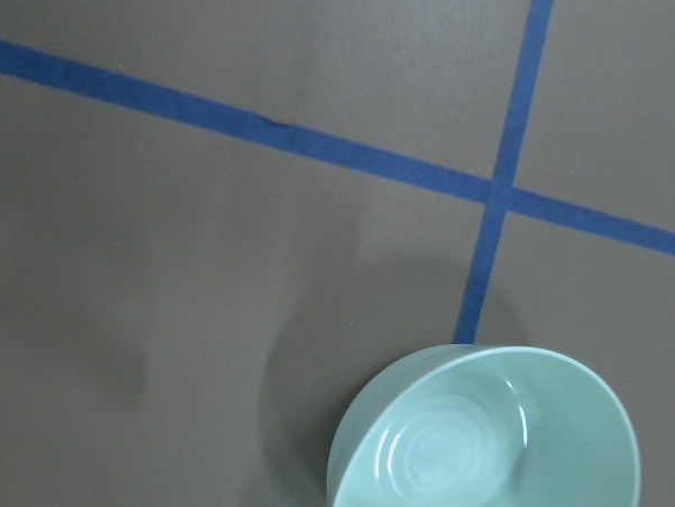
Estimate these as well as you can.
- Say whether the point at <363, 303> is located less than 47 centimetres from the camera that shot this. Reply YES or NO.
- YES
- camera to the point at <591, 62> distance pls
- In camera coordinates, the point at <591, 62> has a depth of 22.1 centimetres.
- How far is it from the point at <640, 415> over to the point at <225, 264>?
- The distance separating the point at <640, 415> and the point at <225, 264> is roughly 20.7 centimetres.
